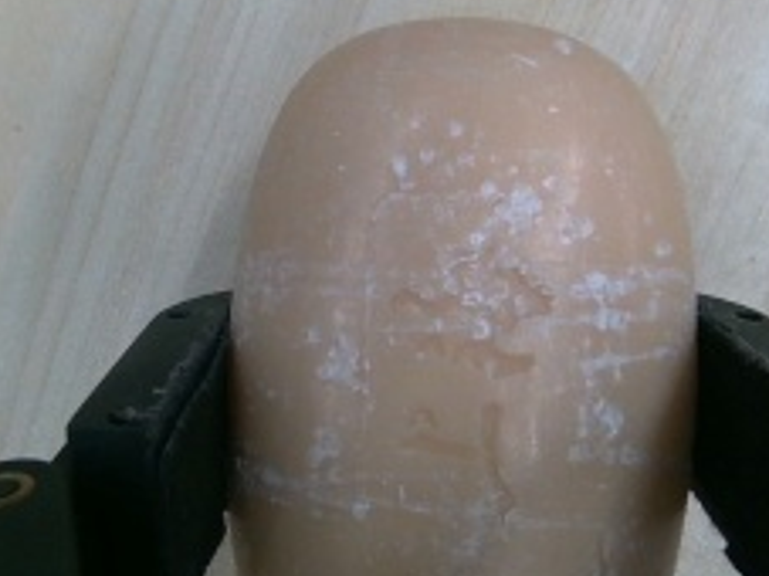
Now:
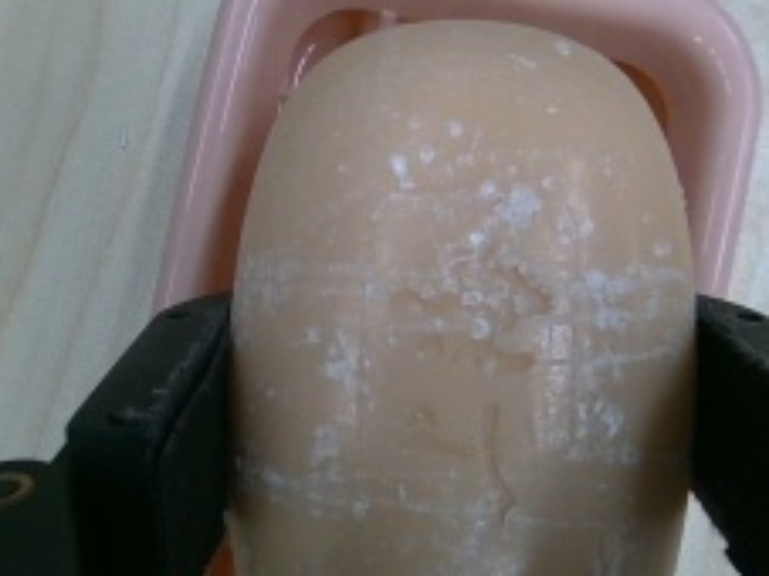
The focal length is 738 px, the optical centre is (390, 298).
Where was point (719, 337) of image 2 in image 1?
on the gripper
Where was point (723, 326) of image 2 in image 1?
on the gripper
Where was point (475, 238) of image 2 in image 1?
moved
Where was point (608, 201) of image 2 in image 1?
moved
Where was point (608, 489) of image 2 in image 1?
moved
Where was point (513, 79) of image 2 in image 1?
moved
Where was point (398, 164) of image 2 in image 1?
moved
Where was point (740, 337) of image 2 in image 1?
on the gripper
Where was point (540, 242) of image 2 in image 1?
moved
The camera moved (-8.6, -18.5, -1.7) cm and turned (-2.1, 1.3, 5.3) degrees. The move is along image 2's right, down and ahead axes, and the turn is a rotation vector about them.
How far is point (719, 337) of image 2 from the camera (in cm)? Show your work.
In image 1: it moves with the camera, so can't triangulate
Estimated depth ~ 8.4 cm
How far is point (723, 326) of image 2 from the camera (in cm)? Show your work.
In image 1: it moves with the camera, so can't triangulate
Estimated depth ~ 8.6 cm
